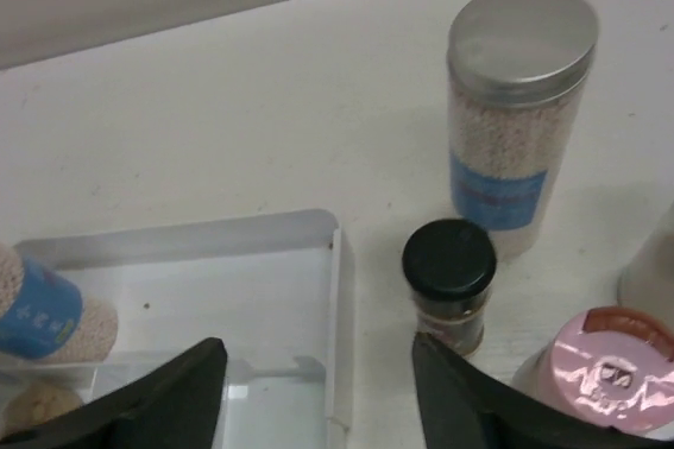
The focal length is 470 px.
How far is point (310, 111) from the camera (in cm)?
40.5
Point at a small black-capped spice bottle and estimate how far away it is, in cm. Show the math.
Position in the image: (448, 254)
Edges: (405, 276), (489, 292)
Size in the image = √((489 − 405)² + (292 − 276)²) = 86 px
Actual size ≈ 3.7 cm
Depth = focal length × actual size ÷ size in the image = 470 × 3.7 ÷ 86 = 20.2 cm
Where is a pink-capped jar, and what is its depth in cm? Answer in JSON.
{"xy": [615, 370], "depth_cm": 16.7}
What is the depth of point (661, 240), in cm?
22.5
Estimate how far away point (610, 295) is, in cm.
28.3
